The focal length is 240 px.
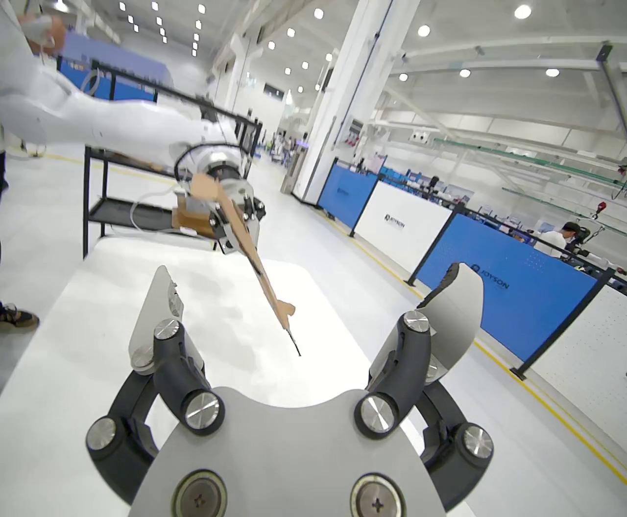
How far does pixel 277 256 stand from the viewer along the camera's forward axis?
7.577ft

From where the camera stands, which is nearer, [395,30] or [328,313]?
[328,313]

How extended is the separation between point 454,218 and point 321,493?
3178 mm

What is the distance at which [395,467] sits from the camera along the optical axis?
5.3 centimetres

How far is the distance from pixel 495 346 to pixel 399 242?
1550 mm

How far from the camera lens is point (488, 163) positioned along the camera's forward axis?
14.622 feet

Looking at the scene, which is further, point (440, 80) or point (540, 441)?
point (440, 80)

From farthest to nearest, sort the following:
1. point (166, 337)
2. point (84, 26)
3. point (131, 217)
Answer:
point (84, 26), point (131, 217), point (166, 337)

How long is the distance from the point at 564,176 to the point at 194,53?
753.0 cm

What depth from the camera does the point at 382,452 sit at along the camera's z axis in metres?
0.06

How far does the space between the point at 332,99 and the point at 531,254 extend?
11.013 ft

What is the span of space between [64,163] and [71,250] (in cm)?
192.7

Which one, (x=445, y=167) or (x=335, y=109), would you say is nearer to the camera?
(x=335, y=109)

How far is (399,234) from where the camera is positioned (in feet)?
10.67

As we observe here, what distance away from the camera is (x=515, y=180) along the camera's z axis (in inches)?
165.42

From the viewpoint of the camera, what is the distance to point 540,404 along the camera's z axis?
1.74 metres

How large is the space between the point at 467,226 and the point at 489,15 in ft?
10.14

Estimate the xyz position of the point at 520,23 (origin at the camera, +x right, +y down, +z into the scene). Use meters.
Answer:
(2.886, -3.113, 2.737)

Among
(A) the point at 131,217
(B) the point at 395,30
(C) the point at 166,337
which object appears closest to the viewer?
(C) the point at 166,337

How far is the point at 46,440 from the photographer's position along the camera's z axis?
0.23m

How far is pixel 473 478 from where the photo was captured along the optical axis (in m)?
0.06

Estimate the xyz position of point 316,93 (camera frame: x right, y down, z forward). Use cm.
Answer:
(26.0, -371.6, 533.2)

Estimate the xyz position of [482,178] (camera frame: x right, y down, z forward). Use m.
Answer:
(3.528, -1.539, 4.585)
